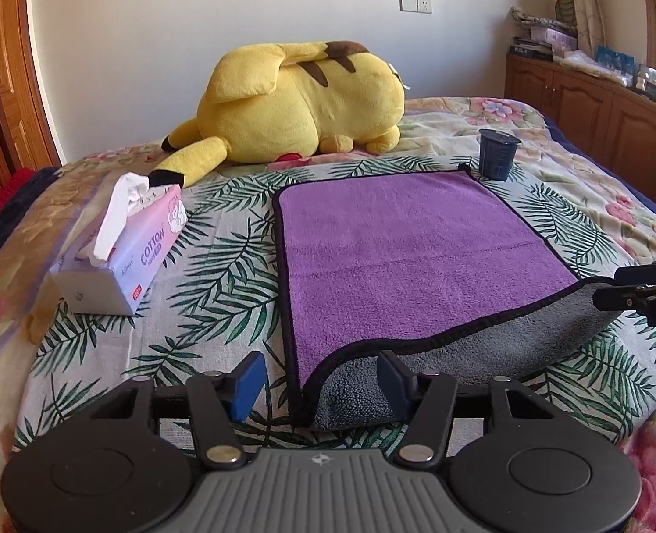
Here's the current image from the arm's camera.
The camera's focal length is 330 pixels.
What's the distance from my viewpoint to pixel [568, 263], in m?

0.279 meters

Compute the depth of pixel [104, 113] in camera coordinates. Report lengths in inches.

47.0 inches

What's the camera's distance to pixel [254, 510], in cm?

4.2 centimeters

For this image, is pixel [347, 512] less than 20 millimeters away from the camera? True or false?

False

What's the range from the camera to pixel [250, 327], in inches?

9.0 inches

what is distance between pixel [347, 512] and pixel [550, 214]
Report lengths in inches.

17.6 inches

